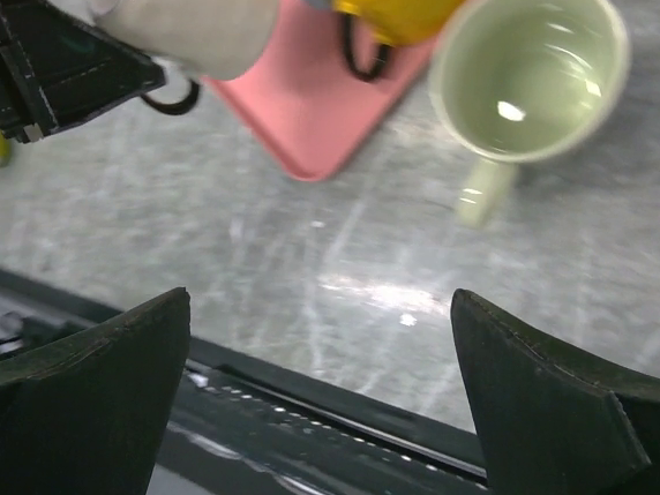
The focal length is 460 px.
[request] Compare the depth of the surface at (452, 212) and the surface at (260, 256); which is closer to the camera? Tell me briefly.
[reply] The surface at (452, 212).
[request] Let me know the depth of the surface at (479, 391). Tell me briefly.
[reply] About 0.119 m.
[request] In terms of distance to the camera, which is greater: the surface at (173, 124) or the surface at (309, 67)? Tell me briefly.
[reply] I'd go with the surface at (173, 124).
